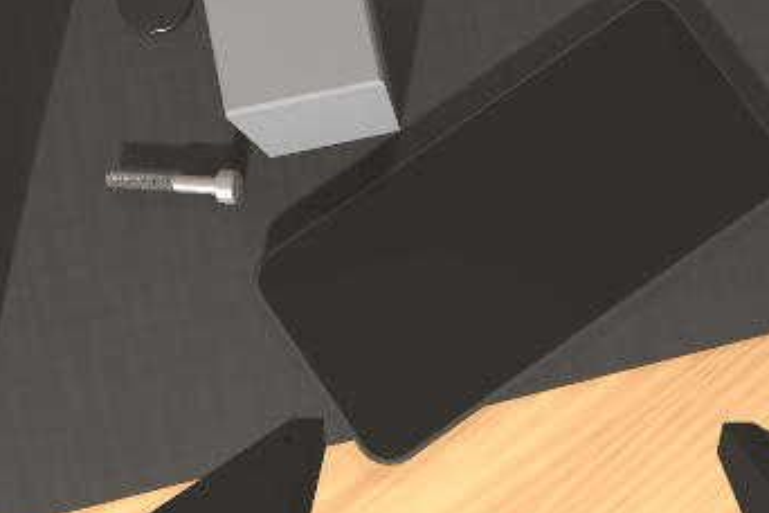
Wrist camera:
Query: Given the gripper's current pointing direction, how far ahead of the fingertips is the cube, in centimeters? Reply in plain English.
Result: About 8.6 centimetres along the axis.
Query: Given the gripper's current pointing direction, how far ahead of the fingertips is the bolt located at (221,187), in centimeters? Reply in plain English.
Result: About 9.8 centimetres along the axis.
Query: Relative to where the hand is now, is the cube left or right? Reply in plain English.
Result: Left, no doubt.
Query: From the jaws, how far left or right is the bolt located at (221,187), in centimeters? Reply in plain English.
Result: 7.7 centimetres left or so.
